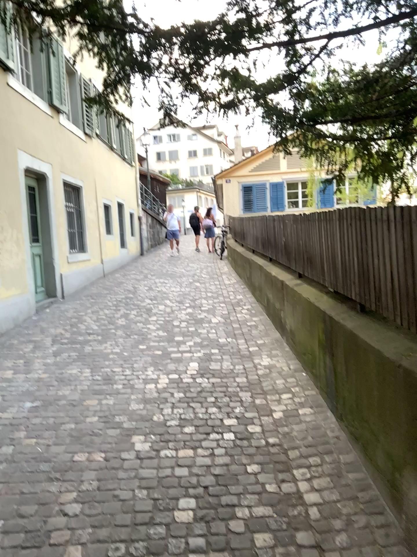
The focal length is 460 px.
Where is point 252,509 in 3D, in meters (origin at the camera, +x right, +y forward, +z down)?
(0.21, 2.31, 1.15)

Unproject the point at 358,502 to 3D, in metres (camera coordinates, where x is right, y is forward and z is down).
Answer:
(0.74, 2.29, 1.11)

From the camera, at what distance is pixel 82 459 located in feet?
9.18

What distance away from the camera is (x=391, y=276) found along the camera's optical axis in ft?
7.56

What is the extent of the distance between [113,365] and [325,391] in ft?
6.91

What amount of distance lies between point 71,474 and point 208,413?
1.10m

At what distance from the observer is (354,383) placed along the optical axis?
2.63 meters

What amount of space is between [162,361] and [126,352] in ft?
1.75

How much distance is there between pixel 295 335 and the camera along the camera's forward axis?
4.44 metres

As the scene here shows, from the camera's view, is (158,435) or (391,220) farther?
(158,435)

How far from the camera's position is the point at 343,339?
2812mm

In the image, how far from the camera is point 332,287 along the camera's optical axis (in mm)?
3490

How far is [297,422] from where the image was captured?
10.4ft

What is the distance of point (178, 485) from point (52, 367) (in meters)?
2.38

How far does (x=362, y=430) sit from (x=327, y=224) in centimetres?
145

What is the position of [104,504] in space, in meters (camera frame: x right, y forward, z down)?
(-0.54, 2.37, 1.16)

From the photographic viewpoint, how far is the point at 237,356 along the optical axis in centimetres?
464

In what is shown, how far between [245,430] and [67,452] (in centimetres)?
115

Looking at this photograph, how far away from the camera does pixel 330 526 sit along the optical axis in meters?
2.16
